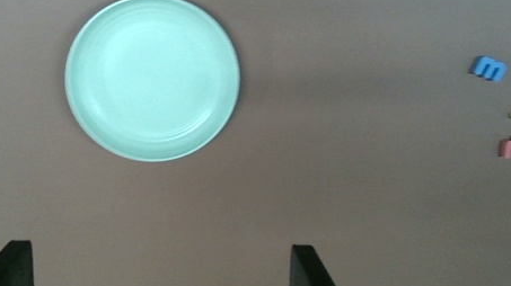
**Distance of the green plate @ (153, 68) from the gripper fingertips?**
380 millimeters

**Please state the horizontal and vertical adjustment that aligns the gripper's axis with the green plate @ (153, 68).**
left 35 millimeters, then up 69 millimeters

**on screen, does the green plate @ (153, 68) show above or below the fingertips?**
above

